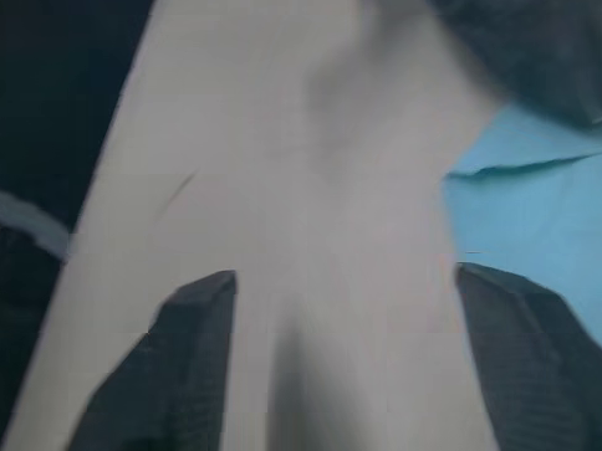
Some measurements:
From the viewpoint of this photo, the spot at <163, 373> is 66 mm away.
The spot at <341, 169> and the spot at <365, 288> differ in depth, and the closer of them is the spot at <365, 288>.
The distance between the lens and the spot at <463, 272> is 105 mm.
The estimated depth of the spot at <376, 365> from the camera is 108 mm.
